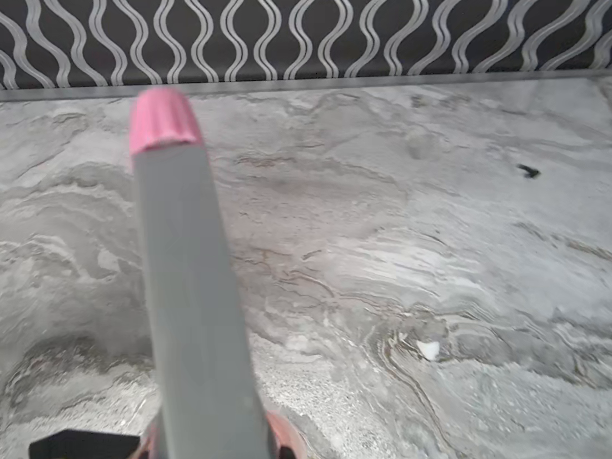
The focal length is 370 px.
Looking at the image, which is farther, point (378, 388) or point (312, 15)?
point (312, 15)

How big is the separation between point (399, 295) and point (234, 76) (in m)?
0.344

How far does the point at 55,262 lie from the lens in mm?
386

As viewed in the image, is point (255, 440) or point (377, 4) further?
point (377, 4)

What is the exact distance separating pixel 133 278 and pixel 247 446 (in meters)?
0.376

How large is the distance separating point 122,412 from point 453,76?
55.0cm

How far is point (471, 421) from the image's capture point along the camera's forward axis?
38.7 cm

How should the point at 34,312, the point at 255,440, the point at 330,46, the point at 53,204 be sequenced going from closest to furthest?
1. the point at 255,440
2. the point at 34,312
3. the point at 53,204
4. the point at 330,46

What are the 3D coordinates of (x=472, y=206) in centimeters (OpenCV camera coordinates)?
(17.7, -2.1, 47.8)

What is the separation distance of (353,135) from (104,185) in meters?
0.316

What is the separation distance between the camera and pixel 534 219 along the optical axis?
0.479m

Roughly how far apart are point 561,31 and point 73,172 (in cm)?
61.0

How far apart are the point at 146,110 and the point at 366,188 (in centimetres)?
39.8

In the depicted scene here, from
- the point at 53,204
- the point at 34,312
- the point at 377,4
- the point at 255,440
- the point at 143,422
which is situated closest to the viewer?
the point at 255,440

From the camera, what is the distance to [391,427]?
14.71 inches

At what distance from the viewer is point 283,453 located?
8.7 centimetres

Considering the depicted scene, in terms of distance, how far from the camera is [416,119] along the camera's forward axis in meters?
0.517

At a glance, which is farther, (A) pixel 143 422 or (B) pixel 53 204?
(B) pixel 53 204

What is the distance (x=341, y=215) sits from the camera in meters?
0.454

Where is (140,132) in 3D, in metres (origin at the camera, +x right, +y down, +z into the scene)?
(-0.040, -0.022, 0.085)

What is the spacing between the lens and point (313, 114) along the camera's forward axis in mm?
504

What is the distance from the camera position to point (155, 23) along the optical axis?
0.449m

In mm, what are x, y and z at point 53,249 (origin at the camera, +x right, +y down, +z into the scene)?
(-302, 21, 391)
